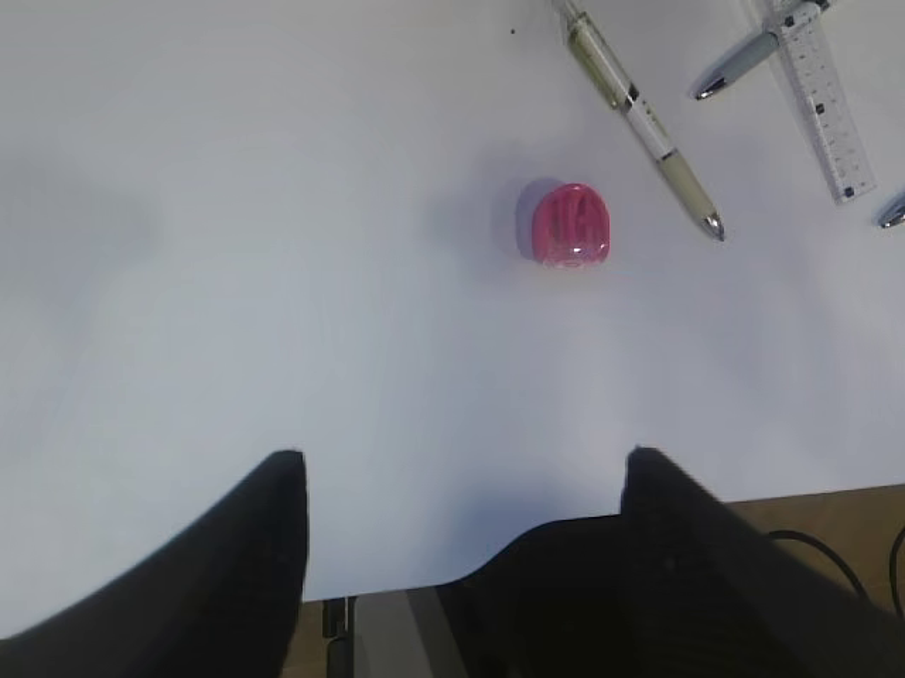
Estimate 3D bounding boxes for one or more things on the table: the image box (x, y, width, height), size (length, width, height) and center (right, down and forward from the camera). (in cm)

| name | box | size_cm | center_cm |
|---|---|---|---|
| pink pencil sharpener | [532, 184, 77, 83] | [4.0, 3.6, 1.6] | [5.7, -5.6, 34.9] |

